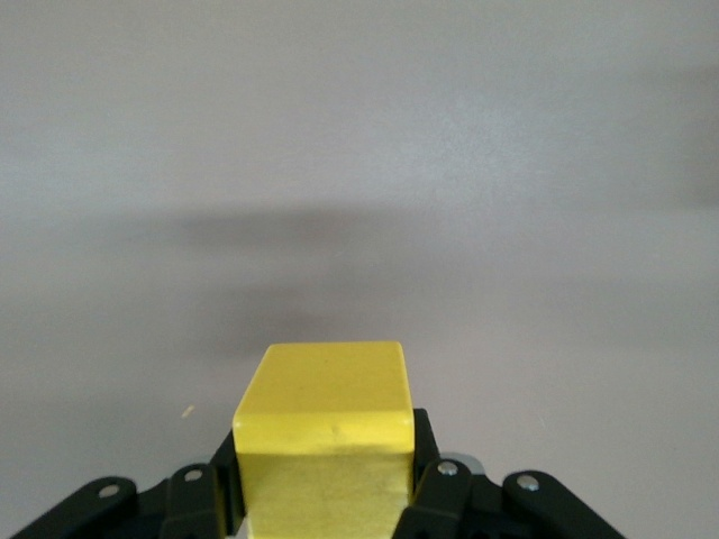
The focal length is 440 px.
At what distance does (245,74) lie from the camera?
32.9 centimetres

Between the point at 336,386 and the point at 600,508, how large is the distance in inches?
14.66

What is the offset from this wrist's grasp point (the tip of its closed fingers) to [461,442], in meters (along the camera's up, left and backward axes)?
(-0.090, -0.097, -0.212)

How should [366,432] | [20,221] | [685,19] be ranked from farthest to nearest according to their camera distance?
[20,221] → [685,19] → [366,432]

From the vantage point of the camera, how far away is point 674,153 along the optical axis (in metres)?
0.323

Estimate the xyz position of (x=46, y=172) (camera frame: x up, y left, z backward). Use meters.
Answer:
(0.081, 0.257, -0.351)

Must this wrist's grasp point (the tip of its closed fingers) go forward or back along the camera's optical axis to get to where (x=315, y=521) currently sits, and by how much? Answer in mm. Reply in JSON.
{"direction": "back", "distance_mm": 38}

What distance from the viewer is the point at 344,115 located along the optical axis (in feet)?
1.085

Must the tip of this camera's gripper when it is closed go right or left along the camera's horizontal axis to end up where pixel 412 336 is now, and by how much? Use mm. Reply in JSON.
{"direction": "right", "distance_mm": 53}

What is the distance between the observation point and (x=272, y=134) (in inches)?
13.23

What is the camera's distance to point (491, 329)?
1.167ft

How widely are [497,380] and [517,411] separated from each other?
0.034 meters

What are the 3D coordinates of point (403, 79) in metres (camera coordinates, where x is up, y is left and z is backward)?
(0.144, -0.031, -0.324)

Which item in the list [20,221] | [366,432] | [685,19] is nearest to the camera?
[366,432]

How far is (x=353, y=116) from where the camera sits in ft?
1.084

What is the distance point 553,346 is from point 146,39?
401 millimetres

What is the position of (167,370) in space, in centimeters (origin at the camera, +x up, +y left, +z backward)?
(-8.6, 17.0, -37.8)

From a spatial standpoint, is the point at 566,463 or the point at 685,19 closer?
the point at 685,19

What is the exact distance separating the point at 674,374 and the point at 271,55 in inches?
16.16

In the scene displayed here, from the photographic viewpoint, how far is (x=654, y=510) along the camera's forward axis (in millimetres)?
379

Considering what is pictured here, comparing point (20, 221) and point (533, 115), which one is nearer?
point (533, 115)

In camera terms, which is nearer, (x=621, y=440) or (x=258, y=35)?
(x=258, y=35)

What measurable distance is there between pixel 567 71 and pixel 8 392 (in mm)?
541

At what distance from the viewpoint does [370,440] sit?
0.118m

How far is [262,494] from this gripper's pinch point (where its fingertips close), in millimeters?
44

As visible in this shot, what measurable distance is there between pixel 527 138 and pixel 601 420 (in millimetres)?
243

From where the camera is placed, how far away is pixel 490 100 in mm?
323
